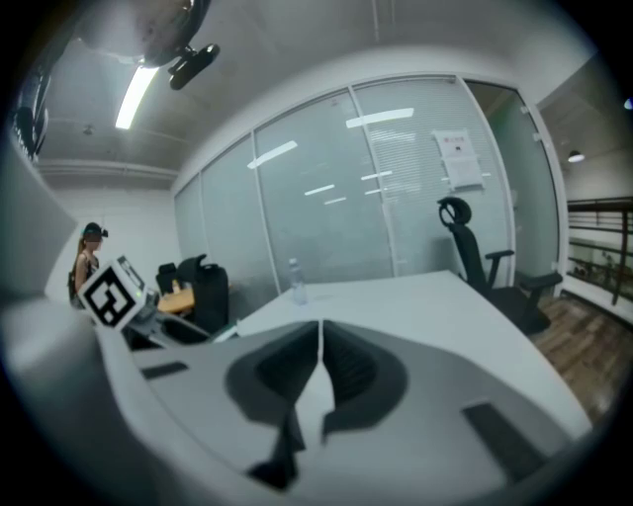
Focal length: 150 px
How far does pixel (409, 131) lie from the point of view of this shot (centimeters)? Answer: 84.6 cm
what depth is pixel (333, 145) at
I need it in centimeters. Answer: 105.9 cm
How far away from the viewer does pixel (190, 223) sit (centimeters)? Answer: 190.6 cm
